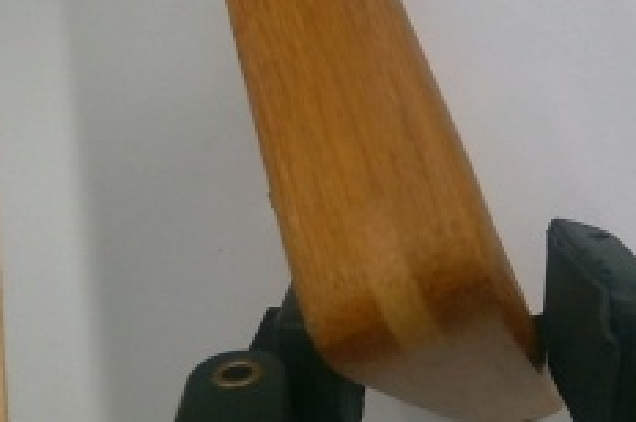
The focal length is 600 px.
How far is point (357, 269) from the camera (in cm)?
6.4
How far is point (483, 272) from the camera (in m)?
0.06
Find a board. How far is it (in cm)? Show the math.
Location: (360, 132)
Edge pixels: (272, 198), (453, 127)
Size in the image = sqrt((453 - 272)**2 + (198 - 127)**2) = 194 px
Actual size ~ 2.3 cm
Depth = focal length * actual size / size in the image = 600 * 2.3 / 194 = 7.1 cm
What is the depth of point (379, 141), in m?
0.07
